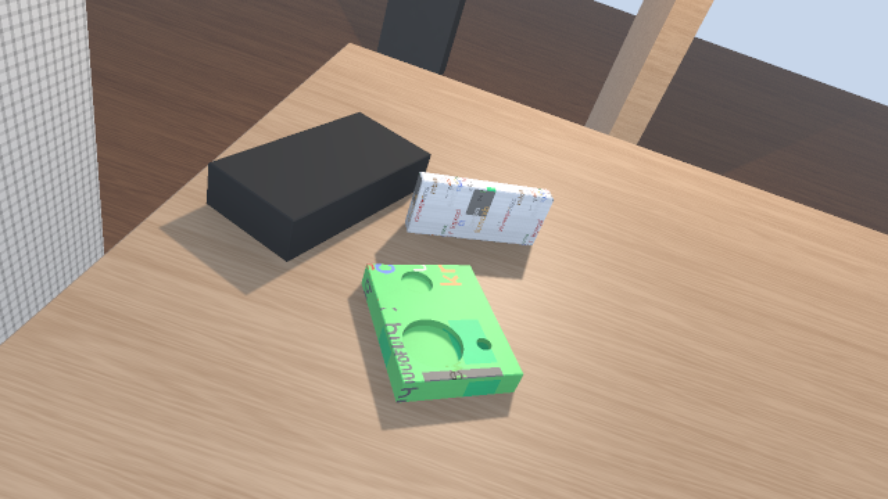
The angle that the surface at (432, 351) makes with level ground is 0 degrees.
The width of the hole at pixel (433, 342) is 3.4 centimetres.
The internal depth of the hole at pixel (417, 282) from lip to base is 0.3 centimetres.
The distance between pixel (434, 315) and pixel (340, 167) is 12.8 centimetres.
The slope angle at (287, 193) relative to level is 0 degrees.
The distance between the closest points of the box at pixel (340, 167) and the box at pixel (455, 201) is 1.9 centimetres.
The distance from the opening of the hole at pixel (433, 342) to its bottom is 0.5 centimetres.
